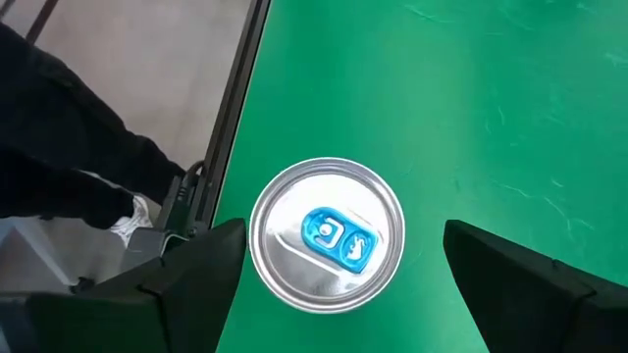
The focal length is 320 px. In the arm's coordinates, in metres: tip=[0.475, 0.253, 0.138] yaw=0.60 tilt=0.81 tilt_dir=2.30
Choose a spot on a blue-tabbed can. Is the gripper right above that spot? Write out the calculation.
Blue-tabbed can: pixel (328, 235)
Going straight down, the gripper lands at: (347, 231)
Offset right in the image ~ -0.006 m
Offset up in the image ~ -0.003 m
Image right, in the arm's axes = (cos(yaw), sin(yaw)) = (cos(0.60), sin(0.60)) = (0.825, 0.565)
Image up, in the arm's axes = (-sin(yaw), cos(yaw)) = (-0.565, 0.825)
Move = offset right * image right + offset up * image up = -0.006 * (0.825, 0.565) + (-0.003) * (-0.565, 0.825) = (-0.003, -0.006) m
Target = tip + move = (0.475, 0.253) + (-0.003, -0.006) = (0.472, 0.247) m
Length of the move = sqrt((-0.003)**2 + (-0.006)**2) = 0.007 m
Lined up (within 0.02 m)? 0.007 < 0.02, so yes
